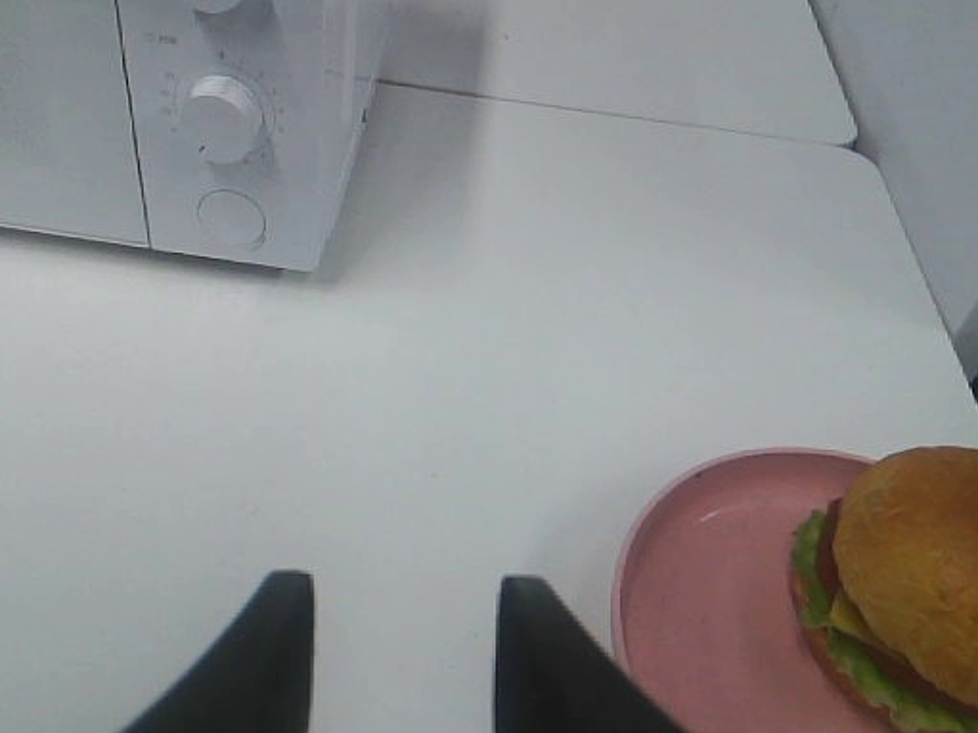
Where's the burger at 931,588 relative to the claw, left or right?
My answer: right.
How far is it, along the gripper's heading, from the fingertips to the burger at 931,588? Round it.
Estimated 17 cm.
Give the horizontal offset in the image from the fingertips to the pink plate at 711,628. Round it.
Approximately 12 cm to the right.
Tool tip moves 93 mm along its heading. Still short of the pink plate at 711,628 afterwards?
yes
